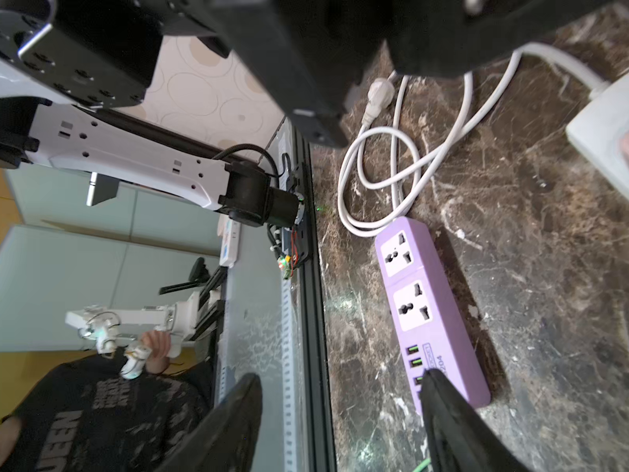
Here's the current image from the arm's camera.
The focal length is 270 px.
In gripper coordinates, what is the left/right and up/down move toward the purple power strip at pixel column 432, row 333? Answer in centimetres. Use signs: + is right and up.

7.5, -7.5

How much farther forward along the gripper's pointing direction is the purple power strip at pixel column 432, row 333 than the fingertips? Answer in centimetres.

9.4

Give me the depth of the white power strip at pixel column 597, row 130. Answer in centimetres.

15.5

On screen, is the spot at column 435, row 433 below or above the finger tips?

below

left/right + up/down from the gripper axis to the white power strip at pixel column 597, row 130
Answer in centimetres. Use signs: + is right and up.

15.2, 6.8

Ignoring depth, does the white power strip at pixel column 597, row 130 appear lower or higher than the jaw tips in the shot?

higher

